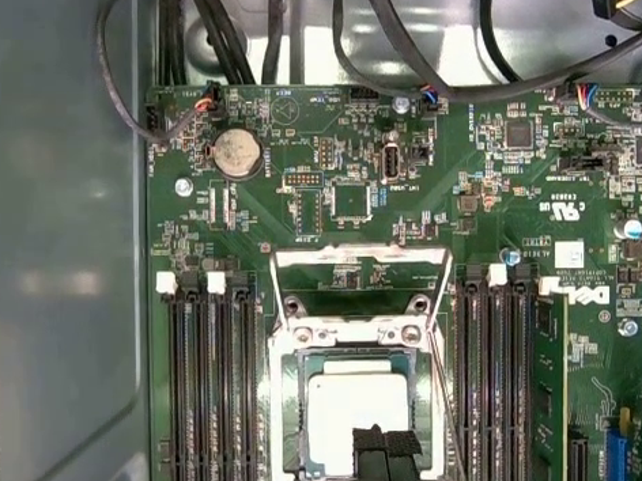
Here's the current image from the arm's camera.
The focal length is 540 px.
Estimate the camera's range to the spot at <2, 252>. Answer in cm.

About 14.2 centimetres from the camera.

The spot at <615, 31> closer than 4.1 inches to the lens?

No.

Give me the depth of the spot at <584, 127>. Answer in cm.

23.1 centimetres from the camera.

